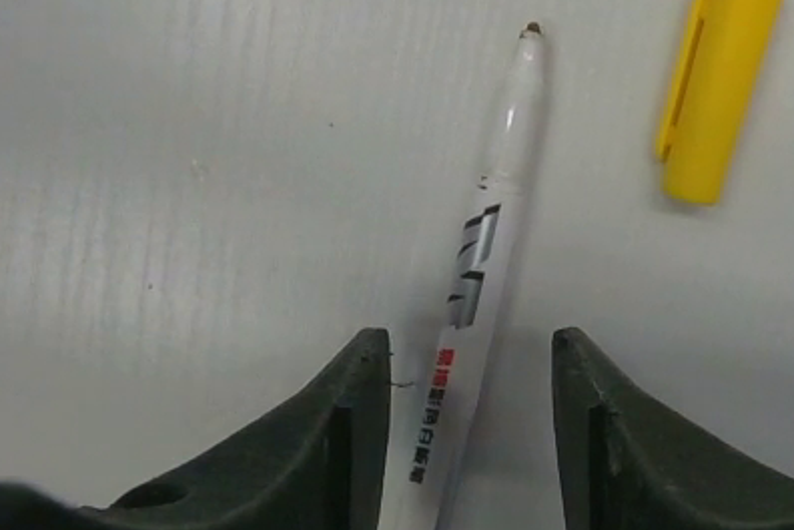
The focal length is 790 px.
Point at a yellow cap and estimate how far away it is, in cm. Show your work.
Pixel: (732, 11)
Opposite edges: (677, 70), (750, 93)
Apparent size = sqrt((750 - 677)**2 + (93 - 70)**2) = 77 px
Actual size ~ 1.4 cm
Distance = focal length * actual size / apparent size = 790 * 1.4 / 77 = 14.4 cm
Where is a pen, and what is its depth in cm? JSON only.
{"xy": [492, 229], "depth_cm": 15.0}
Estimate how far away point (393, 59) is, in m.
0.15
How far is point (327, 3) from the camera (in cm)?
14.6
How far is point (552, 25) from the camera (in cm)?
14.5
